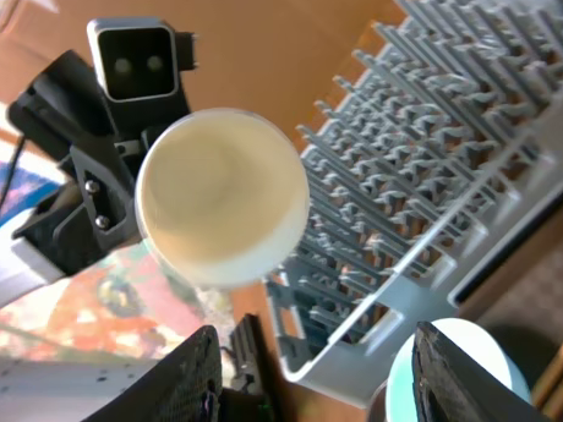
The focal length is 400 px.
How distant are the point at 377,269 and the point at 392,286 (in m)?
0.137

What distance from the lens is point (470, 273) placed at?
0.354 metres

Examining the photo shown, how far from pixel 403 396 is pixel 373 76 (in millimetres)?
540

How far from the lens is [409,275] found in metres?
0.351

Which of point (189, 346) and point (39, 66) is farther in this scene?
point (39, 66)

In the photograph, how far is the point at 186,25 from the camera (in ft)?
2.619

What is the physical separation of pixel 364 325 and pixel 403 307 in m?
0.042

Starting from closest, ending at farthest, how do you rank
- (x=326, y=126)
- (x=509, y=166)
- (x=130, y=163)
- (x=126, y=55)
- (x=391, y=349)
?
(x=126, y=55)
(x=130, y=163)
(x=509, y=166)
(x=391, y=349)
(x=326, y=126)

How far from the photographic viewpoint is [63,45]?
2.613 ft

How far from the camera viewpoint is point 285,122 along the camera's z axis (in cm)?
91.4

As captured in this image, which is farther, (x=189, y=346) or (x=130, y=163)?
(x=130, y=163)

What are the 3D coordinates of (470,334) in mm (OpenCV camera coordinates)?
(157, 103, 318)

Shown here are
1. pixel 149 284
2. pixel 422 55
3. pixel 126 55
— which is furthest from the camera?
pixel 149 284

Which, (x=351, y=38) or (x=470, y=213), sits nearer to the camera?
(x=470, y=213)

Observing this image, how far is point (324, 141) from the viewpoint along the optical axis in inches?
28.00

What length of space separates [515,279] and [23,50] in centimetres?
91.3

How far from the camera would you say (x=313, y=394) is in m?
0.504

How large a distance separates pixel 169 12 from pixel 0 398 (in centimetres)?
68.5

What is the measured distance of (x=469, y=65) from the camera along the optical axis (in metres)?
0.491

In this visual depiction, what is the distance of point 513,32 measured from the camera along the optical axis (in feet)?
1.471

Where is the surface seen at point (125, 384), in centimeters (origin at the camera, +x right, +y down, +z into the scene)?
(-17.2, 19.3, 44.9)

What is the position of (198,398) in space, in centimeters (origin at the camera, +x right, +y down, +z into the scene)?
(-1.7, 3.9, 8.3)

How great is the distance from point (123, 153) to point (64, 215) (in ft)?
0.351
